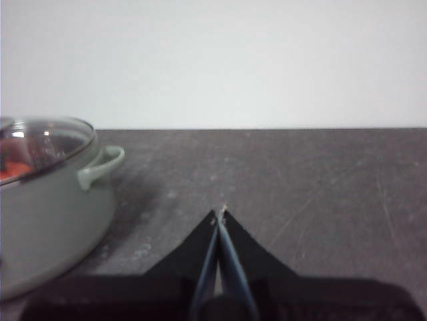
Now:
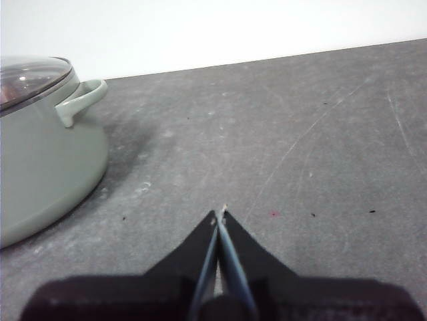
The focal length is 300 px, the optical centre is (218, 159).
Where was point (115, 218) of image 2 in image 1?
hidden
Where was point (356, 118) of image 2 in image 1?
[347, 202]
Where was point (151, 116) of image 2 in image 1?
[156, 173]
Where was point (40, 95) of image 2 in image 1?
[66, 162]
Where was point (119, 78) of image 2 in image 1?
[129, 130]
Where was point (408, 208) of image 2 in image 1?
hidden
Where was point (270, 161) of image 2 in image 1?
[266, 236]
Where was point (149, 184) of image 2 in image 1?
[149, 247]
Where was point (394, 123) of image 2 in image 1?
[382, 211]
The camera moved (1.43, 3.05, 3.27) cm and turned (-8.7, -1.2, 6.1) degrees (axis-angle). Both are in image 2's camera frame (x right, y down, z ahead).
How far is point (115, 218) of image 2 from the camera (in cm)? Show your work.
Match in image 1: hidden, so can't triangulate
Depth: about 32.7 cm
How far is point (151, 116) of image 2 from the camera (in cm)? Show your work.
Match in image 1: (156, 173)
Lens distortion: small
Without the rotation = (156, 173) rotated by (8.7, 1.2, -6.1) degrees = (162, 134)
Parallax in y = 134 - 116 = 18 px
Pixels from centre = 134 - 159 = -25 px
Depth = (focal length * move down - pixels from centre * move ahead) / parallax = (300 * 3.05 - (-25) * 3.27) / 18 = (915 - (-81.75)) / 18 = 996.75 / 18 = 55.4 cm
